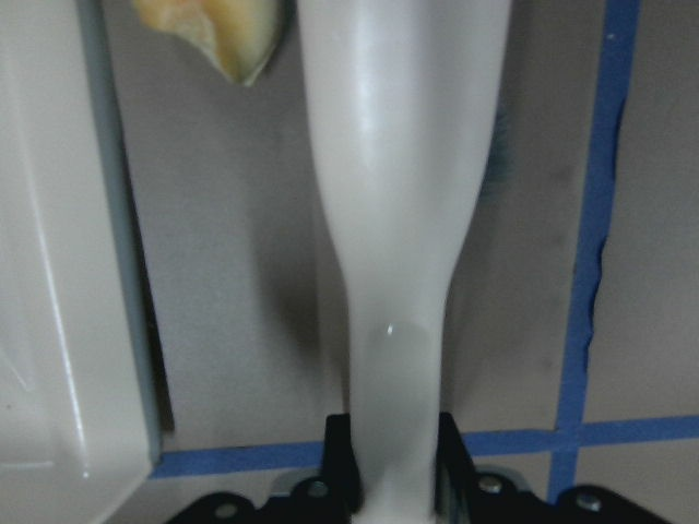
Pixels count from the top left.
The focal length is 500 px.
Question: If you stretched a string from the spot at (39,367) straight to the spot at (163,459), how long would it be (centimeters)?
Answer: 4.8

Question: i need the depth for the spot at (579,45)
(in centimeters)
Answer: 14.2

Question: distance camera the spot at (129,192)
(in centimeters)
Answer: 14.3

